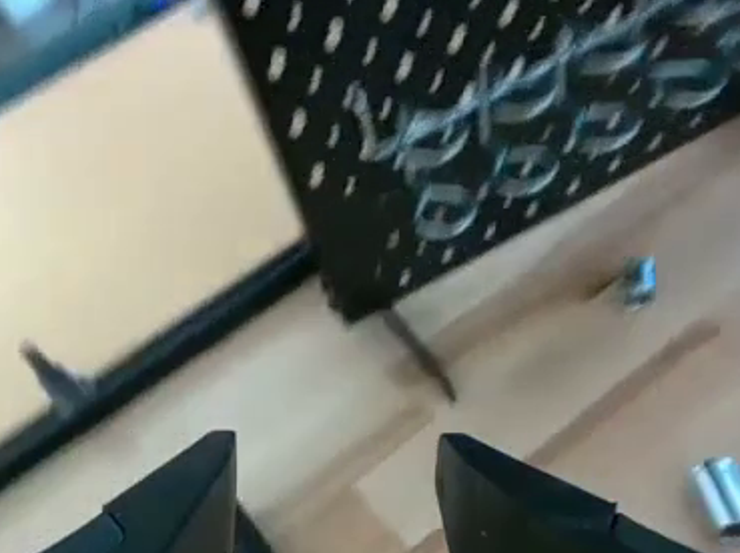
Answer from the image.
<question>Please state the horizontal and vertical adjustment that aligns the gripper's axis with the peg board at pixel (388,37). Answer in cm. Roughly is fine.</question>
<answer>right by 3 centimeters, up by 8 centimeters</answer>
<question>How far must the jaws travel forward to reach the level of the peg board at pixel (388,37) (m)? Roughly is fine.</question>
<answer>about 0.19 meters</answer>
